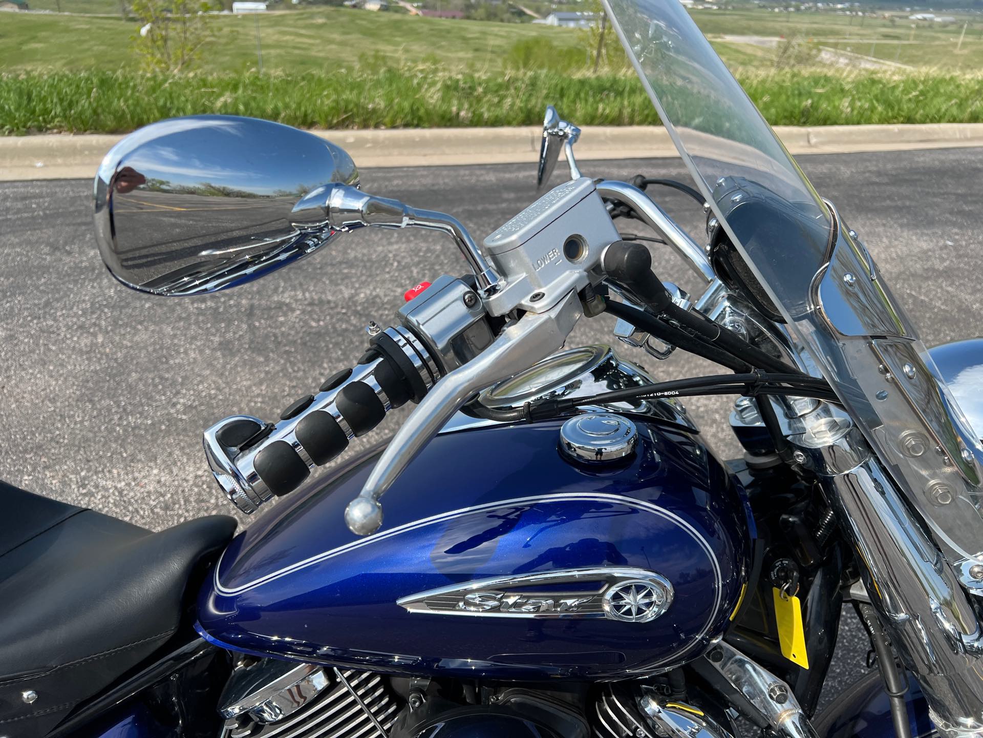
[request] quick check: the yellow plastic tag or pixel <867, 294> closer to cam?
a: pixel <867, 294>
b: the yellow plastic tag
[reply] a
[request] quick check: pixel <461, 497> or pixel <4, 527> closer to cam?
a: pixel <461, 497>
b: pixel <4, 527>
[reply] a
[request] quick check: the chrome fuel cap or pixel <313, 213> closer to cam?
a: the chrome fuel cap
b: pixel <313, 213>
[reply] b
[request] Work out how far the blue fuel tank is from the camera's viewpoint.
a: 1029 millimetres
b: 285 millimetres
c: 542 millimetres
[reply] a
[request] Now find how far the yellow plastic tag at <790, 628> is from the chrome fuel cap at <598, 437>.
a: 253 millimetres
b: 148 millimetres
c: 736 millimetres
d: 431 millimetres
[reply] a
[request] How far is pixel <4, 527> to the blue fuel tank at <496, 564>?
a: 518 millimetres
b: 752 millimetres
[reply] a
